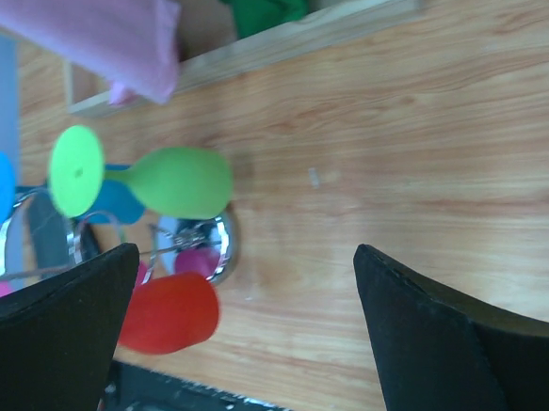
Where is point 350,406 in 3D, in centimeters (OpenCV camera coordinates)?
(8.9, 23.6, 43.0)

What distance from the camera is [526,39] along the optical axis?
1.127ft

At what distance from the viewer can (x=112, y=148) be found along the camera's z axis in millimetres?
643

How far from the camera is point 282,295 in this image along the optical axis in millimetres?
474

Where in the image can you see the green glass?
(174,181)

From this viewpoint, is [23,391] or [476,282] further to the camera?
[476,282]

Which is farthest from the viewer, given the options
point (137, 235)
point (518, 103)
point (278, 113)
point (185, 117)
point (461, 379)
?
point (137, 235)

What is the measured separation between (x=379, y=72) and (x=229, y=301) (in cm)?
35.3

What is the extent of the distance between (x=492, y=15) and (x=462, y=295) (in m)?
0.370

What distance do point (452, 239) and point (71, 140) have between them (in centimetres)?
37.0

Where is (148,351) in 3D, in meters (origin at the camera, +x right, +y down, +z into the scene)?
(-0.122, 0.141, 0.347)

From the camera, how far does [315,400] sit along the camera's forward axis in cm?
45.2

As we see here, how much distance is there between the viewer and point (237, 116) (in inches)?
19.97

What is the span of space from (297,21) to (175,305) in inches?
12.92

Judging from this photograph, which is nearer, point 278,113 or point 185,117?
point 278,113

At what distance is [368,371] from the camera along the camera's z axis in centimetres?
41.9

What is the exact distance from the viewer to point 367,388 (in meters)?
0.419

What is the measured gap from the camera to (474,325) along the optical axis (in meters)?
0.071
